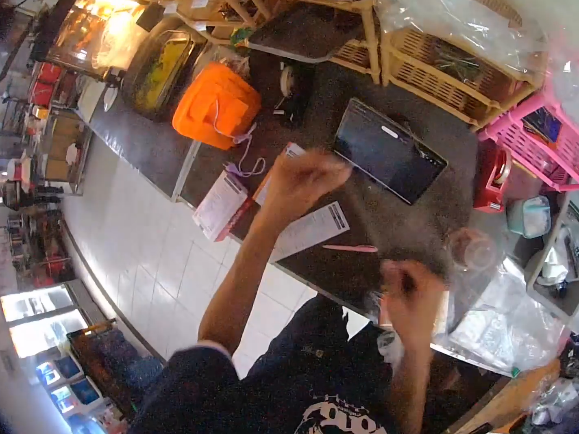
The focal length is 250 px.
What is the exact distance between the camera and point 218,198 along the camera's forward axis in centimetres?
67.1

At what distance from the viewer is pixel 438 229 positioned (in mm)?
557

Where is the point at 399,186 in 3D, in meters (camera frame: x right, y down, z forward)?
(0.276, -0.077, 0.585)

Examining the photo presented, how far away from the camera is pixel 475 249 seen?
14.71 inches

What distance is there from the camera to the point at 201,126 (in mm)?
578

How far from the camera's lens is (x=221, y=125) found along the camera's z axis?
60.5 cm

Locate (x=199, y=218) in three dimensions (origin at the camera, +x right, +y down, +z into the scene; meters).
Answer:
(-0.264, 0.007, 0.697)

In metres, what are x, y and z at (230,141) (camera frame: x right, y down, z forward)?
(-0.165, -0.204, 0.647)

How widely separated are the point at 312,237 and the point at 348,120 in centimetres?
32.3

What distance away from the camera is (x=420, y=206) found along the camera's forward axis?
0.574 metres

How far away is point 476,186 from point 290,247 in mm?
528

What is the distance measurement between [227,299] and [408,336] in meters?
0.257

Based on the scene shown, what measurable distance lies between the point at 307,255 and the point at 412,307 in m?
0.416

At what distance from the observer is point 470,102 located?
48.1cm

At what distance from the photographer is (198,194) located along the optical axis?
0.775 m

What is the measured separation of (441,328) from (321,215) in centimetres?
41.9

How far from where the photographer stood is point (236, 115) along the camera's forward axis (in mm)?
593
